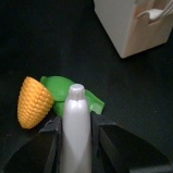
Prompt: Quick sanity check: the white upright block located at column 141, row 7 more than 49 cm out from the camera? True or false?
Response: False.

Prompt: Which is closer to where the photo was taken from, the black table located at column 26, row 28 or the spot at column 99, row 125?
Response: The spot at column 99, row 125.

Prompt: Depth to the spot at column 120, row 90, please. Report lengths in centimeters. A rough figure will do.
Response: 22 cm.

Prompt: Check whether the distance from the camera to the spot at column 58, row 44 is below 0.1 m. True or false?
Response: False.

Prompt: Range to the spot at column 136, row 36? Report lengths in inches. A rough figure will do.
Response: 9 in.

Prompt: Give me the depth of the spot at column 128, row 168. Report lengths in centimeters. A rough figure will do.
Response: 8 cm.

